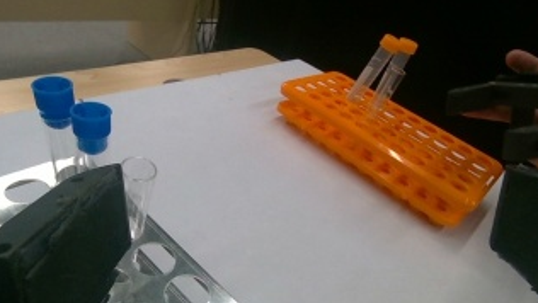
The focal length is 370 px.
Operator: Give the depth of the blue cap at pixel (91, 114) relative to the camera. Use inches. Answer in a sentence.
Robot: The blue cap at pixel (91, 114) has a depth from the camera of 6.3in.
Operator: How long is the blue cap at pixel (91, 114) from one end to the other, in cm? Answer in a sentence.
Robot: The true length of the blue cap at pixel (91, 114), not its pixel size, is 2.3cm.
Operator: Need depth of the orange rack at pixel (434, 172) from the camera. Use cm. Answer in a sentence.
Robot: The estimated depth of the orange rack at pixel (434, 172) from the camera is 36.2cm.
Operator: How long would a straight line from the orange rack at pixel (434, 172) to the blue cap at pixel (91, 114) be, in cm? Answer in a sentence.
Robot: Going straight from the orange rack at pixel (434, 172) to the blue cap at pixel (91, 114) covers 31.4cm.
